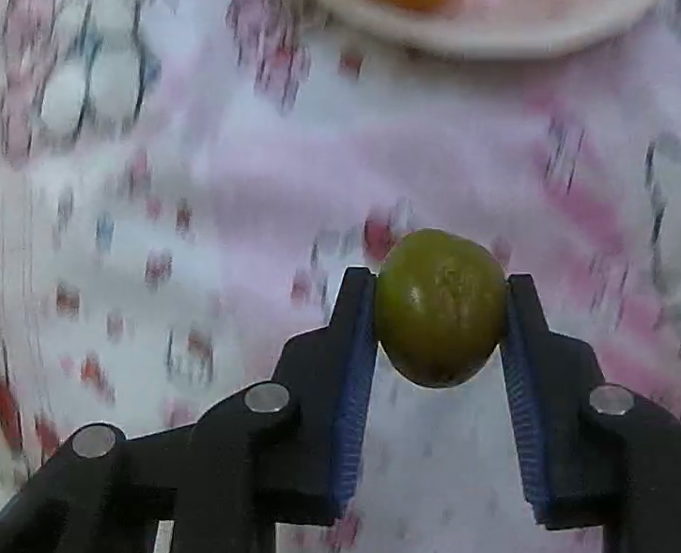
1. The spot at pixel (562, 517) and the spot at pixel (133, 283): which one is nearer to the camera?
The spot at pixel (562, 517).
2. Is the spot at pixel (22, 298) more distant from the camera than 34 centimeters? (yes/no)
No.
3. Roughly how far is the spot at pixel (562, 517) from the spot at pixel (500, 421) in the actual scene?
Approximately 11.9 centimeters.
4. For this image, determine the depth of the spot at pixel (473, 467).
Approximately 18.0 centimeters.
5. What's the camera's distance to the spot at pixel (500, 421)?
Approximately 18.4 centimeters.
